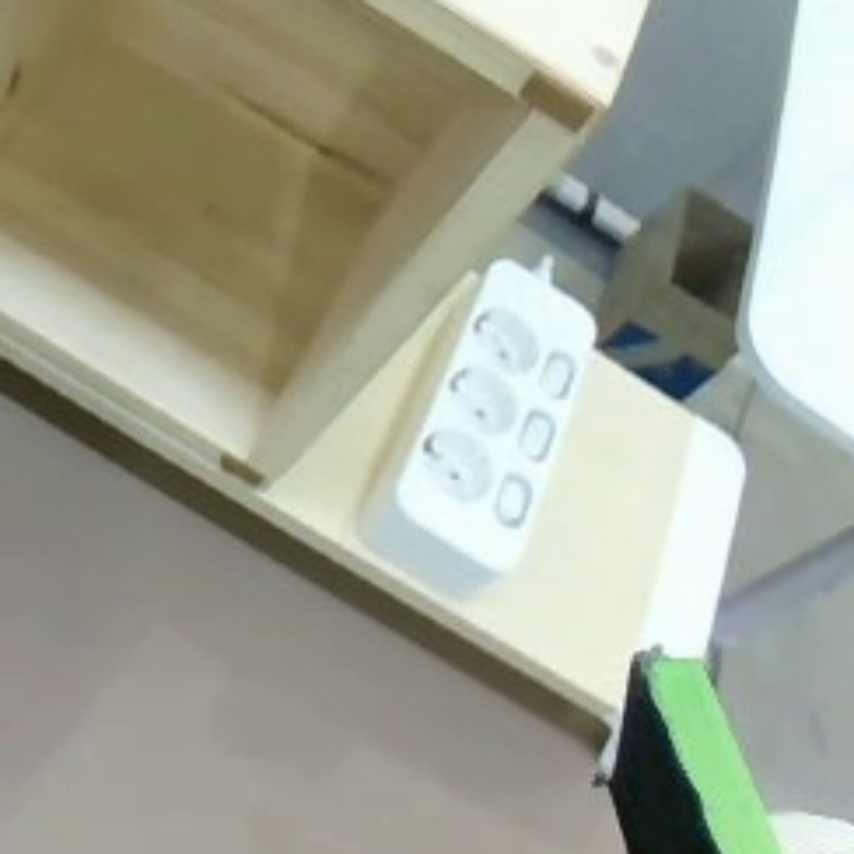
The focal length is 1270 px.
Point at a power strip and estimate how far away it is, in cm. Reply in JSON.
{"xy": [495, 435], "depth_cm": 60.1}
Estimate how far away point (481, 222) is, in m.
0.41
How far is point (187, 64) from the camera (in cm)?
65.7
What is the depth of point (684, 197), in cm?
203.3
